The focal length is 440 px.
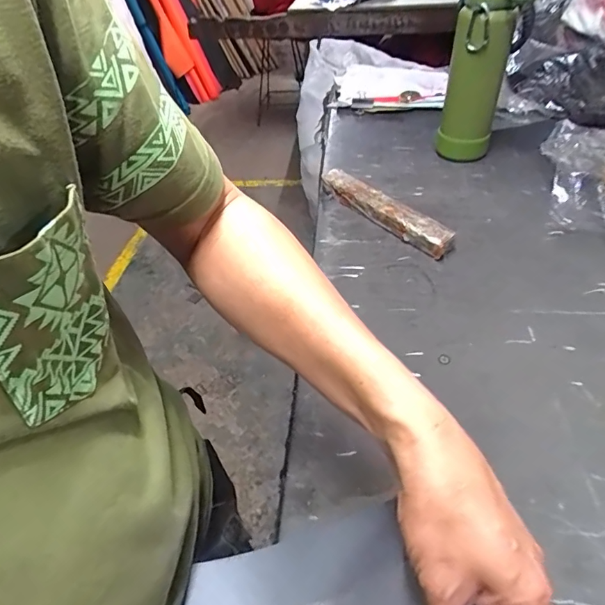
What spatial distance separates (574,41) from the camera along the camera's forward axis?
1.01 metres

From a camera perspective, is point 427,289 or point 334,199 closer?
point 427,289

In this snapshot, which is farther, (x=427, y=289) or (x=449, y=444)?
(x=427, y=289)

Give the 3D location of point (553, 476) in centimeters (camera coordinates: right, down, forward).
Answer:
(22.4, 15.5, 39.4)

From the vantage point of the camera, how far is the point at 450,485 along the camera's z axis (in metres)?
0.23

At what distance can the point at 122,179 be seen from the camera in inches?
10.71

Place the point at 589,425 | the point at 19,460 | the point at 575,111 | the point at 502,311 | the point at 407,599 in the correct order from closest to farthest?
the point at 19,460 < the point at 407,599 < the point at 589,425 < the point at 502,311 < the point at 575,111

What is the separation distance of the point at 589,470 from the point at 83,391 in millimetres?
418

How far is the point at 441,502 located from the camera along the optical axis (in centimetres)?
22.4

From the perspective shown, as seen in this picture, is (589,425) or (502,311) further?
(502,311)

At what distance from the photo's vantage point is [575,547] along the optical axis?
0.35m

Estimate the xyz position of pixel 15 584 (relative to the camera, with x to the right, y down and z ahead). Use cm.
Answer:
(-13.1, 12.8, 20.1)

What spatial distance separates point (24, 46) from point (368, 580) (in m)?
0.36

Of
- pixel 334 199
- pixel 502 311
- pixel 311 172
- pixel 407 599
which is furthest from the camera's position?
pixel 311 172

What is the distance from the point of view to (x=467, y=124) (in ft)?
2.62

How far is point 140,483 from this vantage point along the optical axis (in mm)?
271

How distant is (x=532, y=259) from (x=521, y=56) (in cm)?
91.1

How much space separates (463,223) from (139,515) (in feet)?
2.06

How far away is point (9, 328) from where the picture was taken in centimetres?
18.7

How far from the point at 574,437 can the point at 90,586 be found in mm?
420

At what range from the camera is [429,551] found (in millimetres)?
226

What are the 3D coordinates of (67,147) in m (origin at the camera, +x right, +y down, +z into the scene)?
(-0.115, -0.076, 0.215)

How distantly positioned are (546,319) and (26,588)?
544 mm
